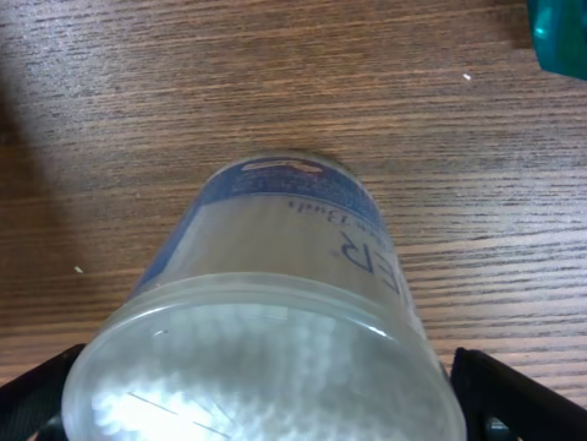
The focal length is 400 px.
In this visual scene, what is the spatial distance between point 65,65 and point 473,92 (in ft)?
0.424

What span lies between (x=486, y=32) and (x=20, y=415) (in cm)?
14.4

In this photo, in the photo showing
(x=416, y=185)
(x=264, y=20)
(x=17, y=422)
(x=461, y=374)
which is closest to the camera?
(x=17, y=422)

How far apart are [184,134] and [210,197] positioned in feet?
0.114

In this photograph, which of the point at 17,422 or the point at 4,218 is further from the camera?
the point at 4,218

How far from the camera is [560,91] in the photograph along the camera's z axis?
122 millimetres

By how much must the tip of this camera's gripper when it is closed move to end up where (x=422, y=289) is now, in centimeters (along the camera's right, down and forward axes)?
(5.4, -0.7, 6.4)

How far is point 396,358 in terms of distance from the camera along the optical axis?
6.7 cm

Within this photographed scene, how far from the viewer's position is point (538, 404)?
2.63 inches

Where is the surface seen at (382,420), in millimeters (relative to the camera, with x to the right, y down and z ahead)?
(15, 35, 69)

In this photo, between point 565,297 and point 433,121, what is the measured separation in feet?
0.303

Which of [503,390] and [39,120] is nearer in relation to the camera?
[503,390]

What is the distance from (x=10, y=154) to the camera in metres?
0.139

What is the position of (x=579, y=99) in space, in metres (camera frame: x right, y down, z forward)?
(0.088, -0.037, 0.123)

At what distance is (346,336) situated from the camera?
66 millimetres

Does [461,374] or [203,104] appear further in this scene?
[203,104]

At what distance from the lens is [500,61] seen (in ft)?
0.391

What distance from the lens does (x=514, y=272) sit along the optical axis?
15.3cm

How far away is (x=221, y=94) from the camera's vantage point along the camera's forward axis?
127 mm

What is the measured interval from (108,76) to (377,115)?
0.287ft

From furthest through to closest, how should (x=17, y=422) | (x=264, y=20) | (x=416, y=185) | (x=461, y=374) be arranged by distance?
(x=416, y=185), (x=264, y=20), (x=461, y=374), (x=17, y=422)

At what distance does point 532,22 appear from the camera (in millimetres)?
109

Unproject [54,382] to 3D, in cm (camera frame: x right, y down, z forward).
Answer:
(-4.6, 3.1, 7.4)

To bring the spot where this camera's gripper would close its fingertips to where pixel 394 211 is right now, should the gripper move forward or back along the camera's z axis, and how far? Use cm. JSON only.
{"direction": "forward", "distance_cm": 4.8}

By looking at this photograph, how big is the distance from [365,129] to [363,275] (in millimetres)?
66

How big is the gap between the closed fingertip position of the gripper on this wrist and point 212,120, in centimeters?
8.0

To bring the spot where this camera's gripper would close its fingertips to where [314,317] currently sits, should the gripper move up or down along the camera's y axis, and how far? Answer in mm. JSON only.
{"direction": "up", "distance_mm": 19}
